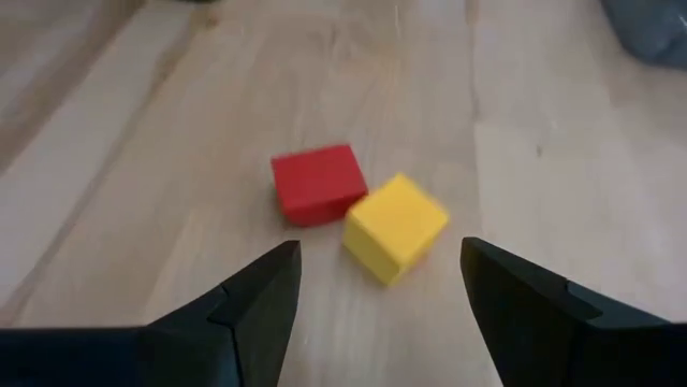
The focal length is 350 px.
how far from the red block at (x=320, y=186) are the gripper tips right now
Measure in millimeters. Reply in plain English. The distance from the fingertips to the red block at (x=320, y=186) is 52 millimetres.
